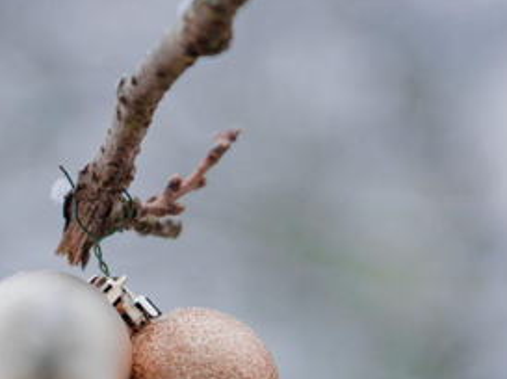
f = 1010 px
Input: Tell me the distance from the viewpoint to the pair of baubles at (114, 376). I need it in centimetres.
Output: It's 17.1 centimetres away.
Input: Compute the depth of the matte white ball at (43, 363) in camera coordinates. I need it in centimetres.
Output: Its depth is about 16.6 centimetres.
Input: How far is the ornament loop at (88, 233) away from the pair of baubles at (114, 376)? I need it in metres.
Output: It's about 0.030 metres.
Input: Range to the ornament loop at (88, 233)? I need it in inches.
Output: Roughly 7.3 inches from the viewpoint.
